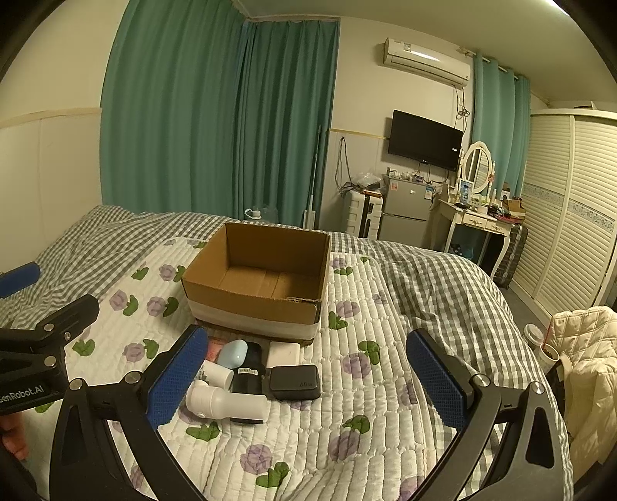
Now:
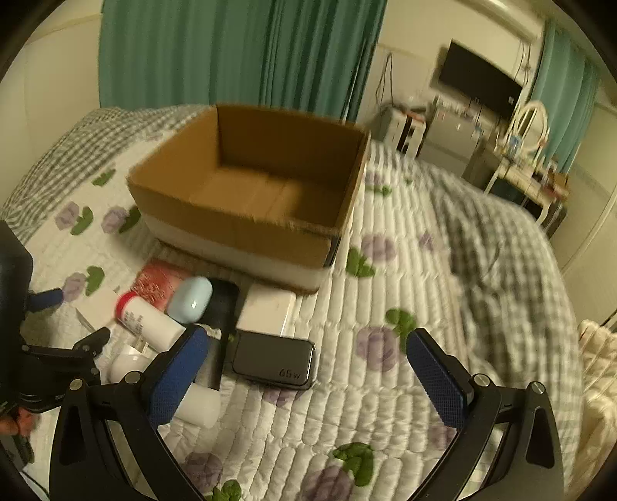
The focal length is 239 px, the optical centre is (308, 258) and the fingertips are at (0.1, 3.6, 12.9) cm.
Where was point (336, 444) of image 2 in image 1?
[343, 421]
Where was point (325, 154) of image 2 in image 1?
[303, 253]
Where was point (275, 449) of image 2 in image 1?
[305, 436]
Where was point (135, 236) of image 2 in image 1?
[177, 318]
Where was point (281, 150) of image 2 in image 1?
[273, 253]
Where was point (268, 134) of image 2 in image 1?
[263, 243]
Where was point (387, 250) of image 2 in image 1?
[353, 309]
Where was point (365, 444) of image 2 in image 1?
[361, 415]
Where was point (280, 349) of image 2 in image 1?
[296, 372]
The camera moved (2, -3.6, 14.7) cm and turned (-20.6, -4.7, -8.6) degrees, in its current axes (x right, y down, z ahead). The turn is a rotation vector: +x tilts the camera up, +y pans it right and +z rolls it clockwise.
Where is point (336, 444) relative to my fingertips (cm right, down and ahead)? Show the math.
Match in image 1: (343, 421)
Lens distortion: significant, but it mostly cancels in the depth
Without the rotation = (343, 421) rotated by (20.6, 4.7, 8.6) degrees = (341, 322)
Shift in y = 322 - 444 = -122 px
Pixels from centre = 322 - 258 = 64 px
Depth = (focal length * move down - pixels from centre * move ahead) / shift = (239 * (-3.6) - 64 * 14.7) / (-122) = (-860.4 - 940.8) / (-122) = -1801.2 / (-122) = 14.8 cm
Right of the camera ~ 2.2 cm
Down from the camera ~ 14.9 cm
Offset = (right, down, depth) - fingertips = (2.2, 14.9, 14.8) - (0.1, 3.6, 12.9) = (2.1, 11.3, 1.9) cm
Between the fingers? no
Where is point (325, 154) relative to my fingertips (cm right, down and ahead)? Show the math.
Match in image 1: (303, 253)
Lens distortion: small
Without the rotation = (303, 253) rotated by (20.6, 4.7, 8.6) degrees = (331, 163)
Shift in y = 163 - 154 = 9 px, too small to triangulate
Depth by eye ~ 29.8 cm
Right of the camera ~ 2.3 cm
Down from the camera ~ -14.1 cm
Offset = (right, down, depth) - fingertips = (2.3, -14.1, 29.8) - (0.1, 3.6, 12.9) = (2.2, -17.7, 16.9) cm
Between the fingers? no
